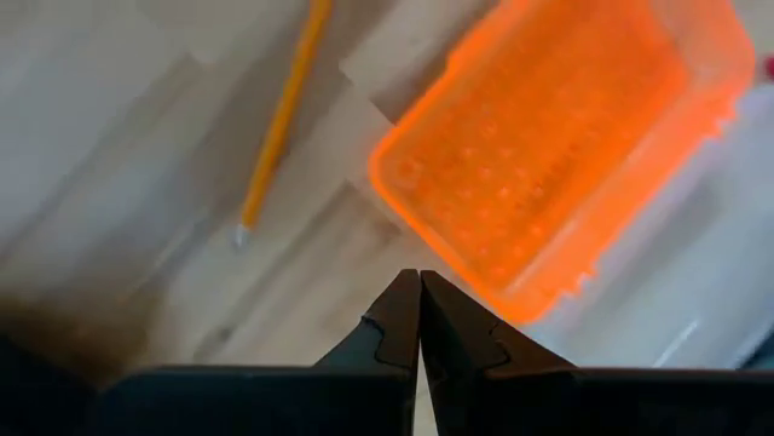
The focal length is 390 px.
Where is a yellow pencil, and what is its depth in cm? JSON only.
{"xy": [261, 176], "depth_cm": 20.5}
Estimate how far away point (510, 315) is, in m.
0.233
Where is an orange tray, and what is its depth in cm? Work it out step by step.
Pixel: (584, 92)
Edges: (473, 32), (653, 193)
Size in the image = sqrt((653 - 473)^2 + (193 - 32)^2) = 241 px
Real size: about 14.2 cm
Depth = focal length * real size / size in the image = 390 * 14.2 / 241 = 23.0 cm
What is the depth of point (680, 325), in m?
0.287
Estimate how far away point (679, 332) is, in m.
0.288
